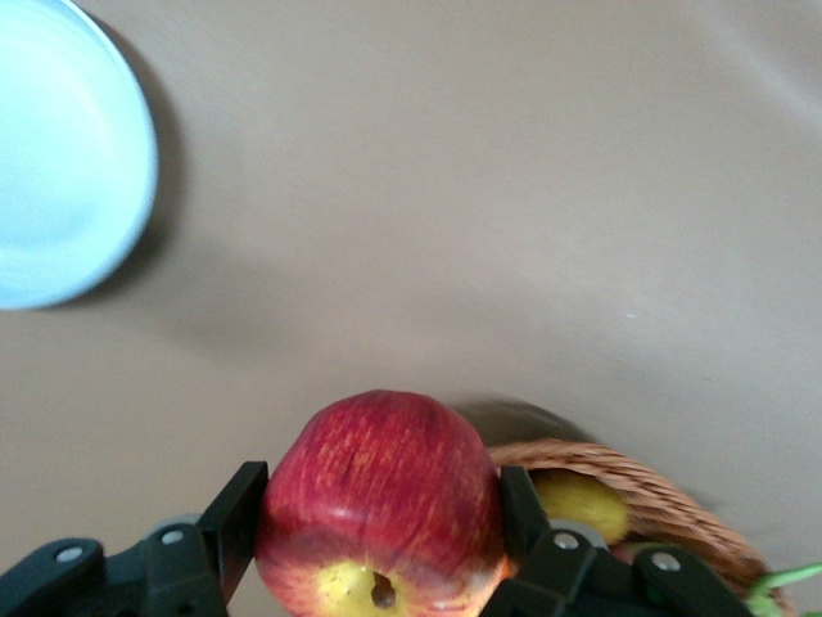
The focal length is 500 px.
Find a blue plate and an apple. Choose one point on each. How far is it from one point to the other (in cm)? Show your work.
Blue plate: pixel (78, 142), depth ≈ 31.0 cm
Apple: pixel (380, 526), depth ≈ 12.0 cm
Difference in the image plane ≈ 25.8 cm
Depth difference = 31.0 - 12.0 = 19.0 cm
Straight-line distance = √(difference in the image plane² + depth difference²) = √(25.8² + 19.0²) = 32.0 cm
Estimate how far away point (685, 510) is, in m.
0.335
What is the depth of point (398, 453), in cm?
13.0
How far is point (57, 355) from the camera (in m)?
0.345
